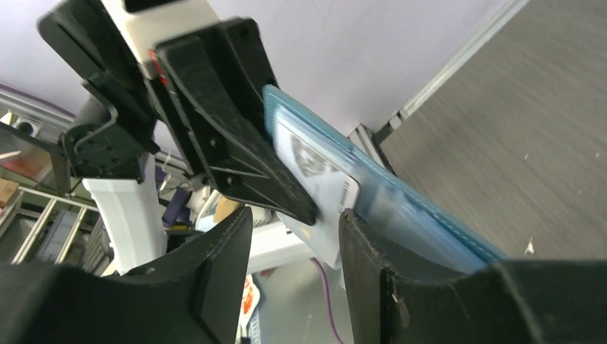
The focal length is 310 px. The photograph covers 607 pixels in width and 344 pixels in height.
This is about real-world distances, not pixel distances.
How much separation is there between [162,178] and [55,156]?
8.99 inches

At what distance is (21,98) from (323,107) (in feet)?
1.850

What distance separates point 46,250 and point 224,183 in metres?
4.026

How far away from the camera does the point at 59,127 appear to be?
22.91 inches

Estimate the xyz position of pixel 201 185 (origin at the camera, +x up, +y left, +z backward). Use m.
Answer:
(-0.006, 0.068, -0.213)

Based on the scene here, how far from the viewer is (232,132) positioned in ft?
0.553

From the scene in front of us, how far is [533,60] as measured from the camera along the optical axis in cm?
44.5

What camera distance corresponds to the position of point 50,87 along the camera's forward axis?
549 millimetres

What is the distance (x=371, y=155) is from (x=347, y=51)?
212mm

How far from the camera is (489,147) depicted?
0.452 meters

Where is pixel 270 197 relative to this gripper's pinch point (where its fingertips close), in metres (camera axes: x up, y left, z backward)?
(0.005, 0.015, -0.040)

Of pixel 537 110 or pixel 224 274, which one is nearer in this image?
pixel 224 274

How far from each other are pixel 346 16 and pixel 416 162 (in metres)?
0.290

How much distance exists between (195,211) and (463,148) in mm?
1091

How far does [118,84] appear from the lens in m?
0.247

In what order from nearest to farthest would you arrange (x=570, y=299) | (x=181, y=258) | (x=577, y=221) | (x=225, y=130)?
(x=570, y=299), (x=181, y=258), (x=225, y=130), (x=577, y=221)

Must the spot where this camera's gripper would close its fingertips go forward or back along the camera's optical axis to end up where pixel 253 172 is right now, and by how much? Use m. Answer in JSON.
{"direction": "forward", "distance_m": 0.035}

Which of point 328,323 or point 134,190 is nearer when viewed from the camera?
point 134,190

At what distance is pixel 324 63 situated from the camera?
608 millimetres

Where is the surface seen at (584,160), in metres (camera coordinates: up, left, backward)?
(0.017, -0.329, -0.353)

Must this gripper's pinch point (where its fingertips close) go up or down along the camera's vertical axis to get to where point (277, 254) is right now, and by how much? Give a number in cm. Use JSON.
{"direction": "down", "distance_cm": 9.1}

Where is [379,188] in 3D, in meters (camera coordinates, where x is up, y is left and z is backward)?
(-0.005, -0.035, -0.138)

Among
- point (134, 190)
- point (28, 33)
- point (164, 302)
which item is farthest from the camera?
point (28, 33)

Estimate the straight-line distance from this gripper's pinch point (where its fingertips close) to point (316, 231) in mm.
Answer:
40

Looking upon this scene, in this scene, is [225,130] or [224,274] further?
[225,130]

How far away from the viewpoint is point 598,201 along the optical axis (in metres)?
0.331

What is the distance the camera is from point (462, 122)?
502 mm
